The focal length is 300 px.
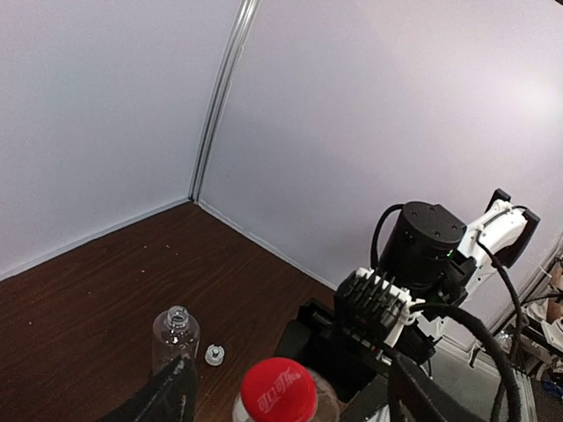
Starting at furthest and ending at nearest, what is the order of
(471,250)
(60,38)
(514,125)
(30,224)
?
(514,125) > (30,224) > (60,38) > (471,250)

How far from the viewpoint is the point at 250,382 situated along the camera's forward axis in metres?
0.104

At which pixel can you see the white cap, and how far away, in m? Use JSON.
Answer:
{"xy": [214, 354], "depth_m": 0.476}

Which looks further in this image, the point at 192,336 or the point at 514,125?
the point at 514,125

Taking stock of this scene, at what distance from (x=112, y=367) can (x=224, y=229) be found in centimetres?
52.4

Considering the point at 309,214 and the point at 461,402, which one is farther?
the point at 309,214

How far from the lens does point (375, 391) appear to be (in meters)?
0.163

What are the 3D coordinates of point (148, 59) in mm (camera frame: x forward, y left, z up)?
(544, 315, 358)

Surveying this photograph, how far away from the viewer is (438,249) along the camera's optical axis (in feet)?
0.667

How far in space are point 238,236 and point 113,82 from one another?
0.534 metres

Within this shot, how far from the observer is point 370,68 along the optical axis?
2.050 feet

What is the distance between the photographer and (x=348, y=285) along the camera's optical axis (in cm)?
14.7

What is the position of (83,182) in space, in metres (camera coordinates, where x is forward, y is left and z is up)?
(0.549, 0.461, 0.083)

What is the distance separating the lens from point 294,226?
849 millimetres

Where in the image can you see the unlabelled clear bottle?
[176, 332]

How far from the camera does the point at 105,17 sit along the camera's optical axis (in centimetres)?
39.4

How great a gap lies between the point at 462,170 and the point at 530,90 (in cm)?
26.0

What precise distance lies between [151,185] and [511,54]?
974mm

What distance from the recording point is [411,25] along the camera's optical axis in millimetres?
547

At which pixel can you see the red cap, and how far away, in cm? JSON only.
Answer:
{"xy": [279, 391], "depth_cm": 9.9}
